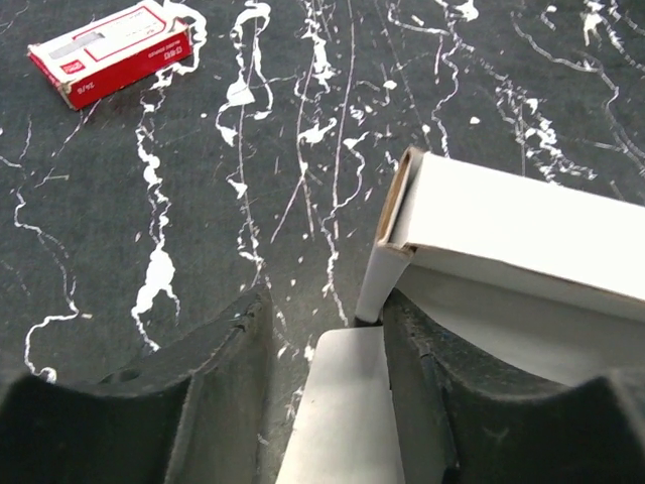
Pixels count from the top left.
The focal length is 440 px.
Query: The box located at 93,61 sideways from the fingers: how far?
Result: 11.6 cm left.
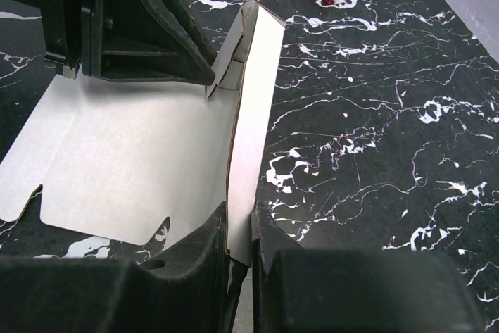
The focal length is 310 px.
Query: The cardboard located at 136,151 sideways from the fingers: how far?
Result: 7.5 cm left.
